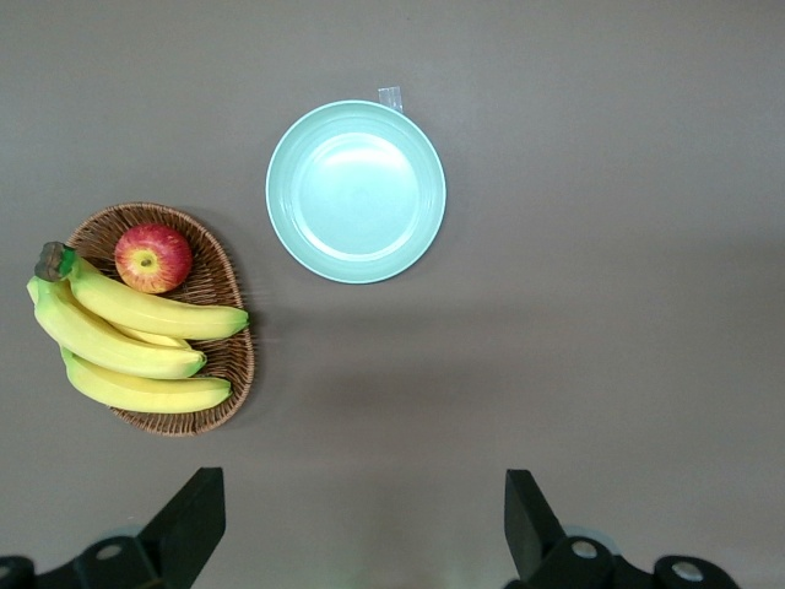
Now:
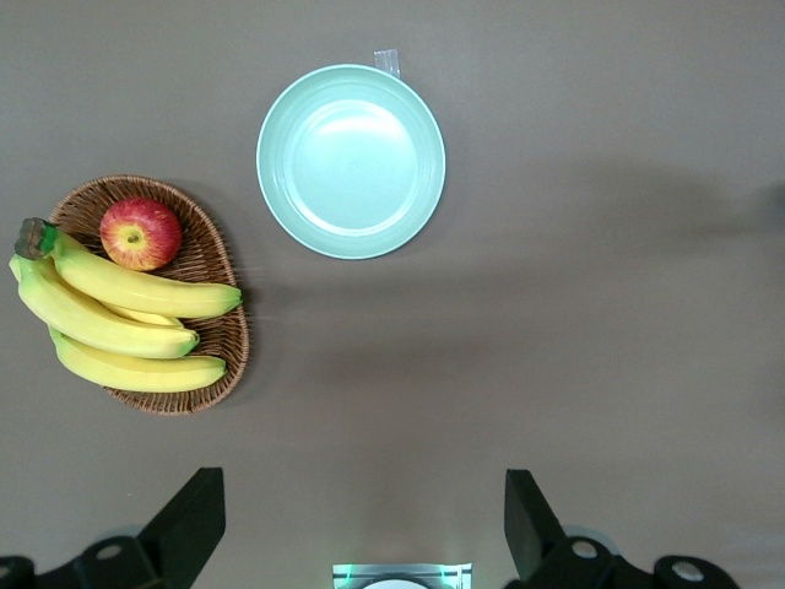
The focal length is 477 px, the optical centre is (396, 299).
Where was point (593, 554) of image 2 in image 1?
on the gripper
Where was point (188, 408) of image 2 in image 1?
[192, 429]
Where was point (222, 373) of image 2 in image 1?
[227, 395]
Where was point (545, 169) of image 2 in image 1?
[541, 199]
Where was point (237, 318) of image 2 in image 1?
[243, 340]
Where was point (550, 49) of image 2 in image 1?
[544, 87]
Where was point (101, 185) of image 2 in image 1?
[117, 212]
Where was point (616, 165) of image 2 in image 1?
[609, 194]
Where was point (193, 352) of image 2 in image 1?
[199, 374]
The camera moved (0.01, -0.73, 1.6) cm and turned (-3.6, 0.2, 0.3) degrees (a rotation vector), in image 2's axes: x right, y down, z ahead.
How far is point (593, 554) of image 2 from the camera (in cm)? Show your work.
Same point in image 1: it moves with the camera, so can't triangulate
Depth ≈ 10.2 cm
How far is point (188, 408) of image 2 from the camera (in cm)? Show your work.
Same point in image 1: (192, 429)
Lens distortion: small
With the camera's turn undone = (192, 429) rotated by (3.6, -0.2, -0.3) degrees = (194, 399)
Disparity in y = 399 - 408 = -9 px, too small to triangulate
Depth ≈ 56.7 cm
